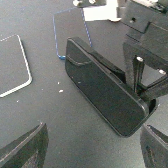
Q1. By what amount is the spot at pixel (90, 43) deeper than the cased phone located at (101, 89)?
a) 17.2cm b) 47.3cm c) 28.5cm d) 10.3cm
A1. d

Q2. So how far away from us is the spot at pixel (33, 93) in this picture?
a) 25.1cm b) 106.3cm c) 65.7cm d) 40.6cm
A2. a

Q3. How far is the spot at pixel (101, 116) from me, looking through this camera?
a) 69.4cm b) 20.8cm c) 37.9cm d) 11.4cm
A3. b

Q4. Which one is deeper in the image, the spot at pixel (147, 96) or the spot at pixel (111, 32)?
a) the spot at pixel (147, 96) b) the spot at pixel (111, 32)
A4. b

Q5. From where this photo was taken, how far away is the spot at pixel (39, 68)?
a) 27.9cm b) 15.2cm
A5. a

Q6. the camera and the spot at pixel (157, 134) less than 10cm apart?
a) No b) Yes
A6. b

Q7. So how far is the cased phone located at (101, 89) from the spot at pixel (33, 93)?
a) 13.5cm b) 24.4cm c) 4.1cm d) 7.5cm
A7. a

